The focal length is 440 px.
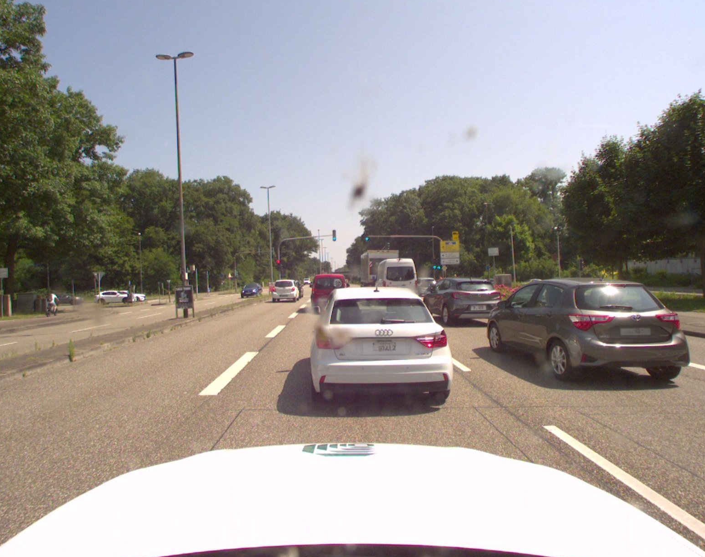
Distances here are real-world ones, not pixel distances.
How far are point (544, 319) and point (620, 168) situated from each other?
20313 mm

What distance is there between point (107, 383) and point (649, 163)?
20976mm

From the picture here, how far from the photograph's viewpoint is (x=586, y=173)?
23.7 m

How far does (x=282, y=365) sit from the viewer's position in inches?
305

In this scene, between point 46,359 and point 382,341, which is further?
point 46,359

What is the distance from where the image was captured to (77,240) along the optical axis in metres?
32.0

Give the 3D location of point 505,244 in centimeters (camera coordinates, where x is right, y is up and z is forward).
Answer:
(1579, 344, 4681)

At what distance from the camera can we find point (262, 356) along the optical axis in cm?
859

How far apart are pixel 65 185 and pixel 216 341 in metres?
14.1

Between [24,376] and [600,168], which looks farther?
[600,168]

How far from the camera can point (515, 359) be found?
326 inches

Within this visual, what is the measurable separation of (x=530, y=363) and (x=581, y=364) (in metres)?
1.66

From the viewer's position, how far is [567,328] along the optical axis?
20.9ft

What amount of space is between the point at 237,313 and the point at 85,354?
11.7 meters

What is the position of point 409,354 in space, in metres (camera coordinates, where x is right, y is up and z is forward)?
(0.61, -0.84, 4.94)

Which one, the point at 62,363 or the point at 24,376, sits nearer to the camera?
the point at 24,376

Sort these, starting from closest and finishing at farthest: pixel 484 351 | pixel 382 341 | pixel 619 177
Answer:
pixel 382 341
pixel 484 351
pixel 619 177

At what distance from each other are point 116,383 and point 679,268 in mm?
36489

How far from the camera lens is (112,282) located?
2862 inches

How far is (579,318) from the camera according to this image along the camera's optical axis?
6.36 meters

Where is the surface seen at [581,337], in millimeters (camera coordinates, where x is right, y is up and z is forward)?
(3108, -798, 6200)

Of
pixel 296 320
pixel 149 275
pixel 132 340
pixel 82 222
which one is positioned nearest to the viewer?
pixel 132 340

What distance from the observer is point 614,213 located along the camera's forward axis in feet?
71.4
